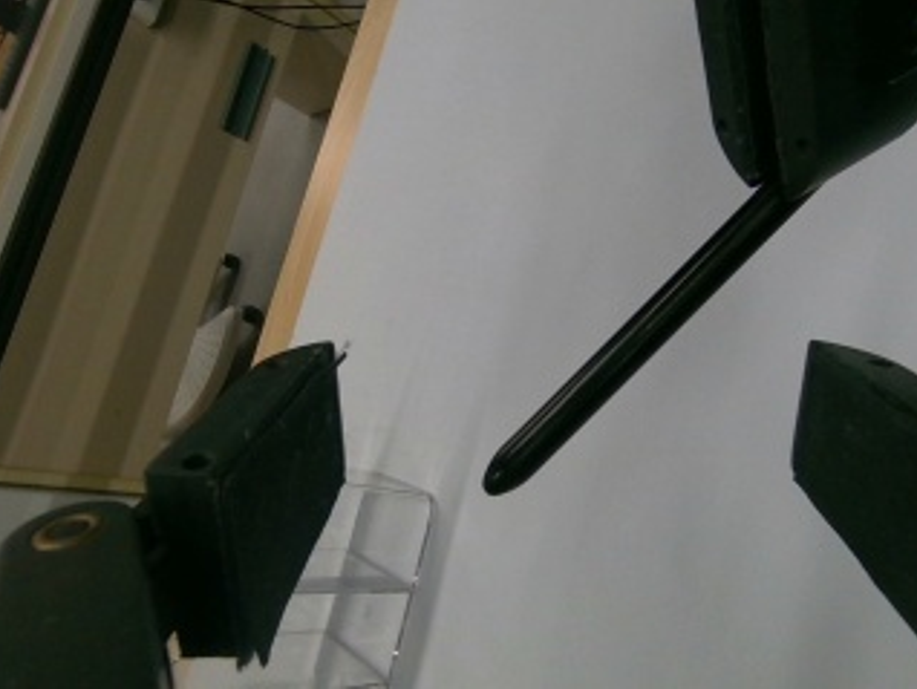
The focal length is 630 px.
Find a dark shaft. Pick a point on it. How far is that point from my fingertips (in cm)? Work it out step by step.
Where the fingertips would meet: at (559, 384), depth ≈ 11.4 cm
Dark shaft: at (765, 211), depth ≈ 10.6 cm
Forward = object depth - fingertip depth = 10.6 - 11.4 = -0.8 cm
Right of the fingertips ≈ 3.5 cm
Down from the fingertips ≈ -3.0 cm
Straight-line distance = sqrt(forward^2 + right^2 + down^2) = sqrt((-0.8)^2 + 3.5^2 + (-3.0)^2) = 4.7 cm
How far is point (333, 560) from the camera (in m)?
0.254
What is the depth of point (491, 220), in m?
0.319
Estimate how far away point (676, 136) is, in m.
0.254
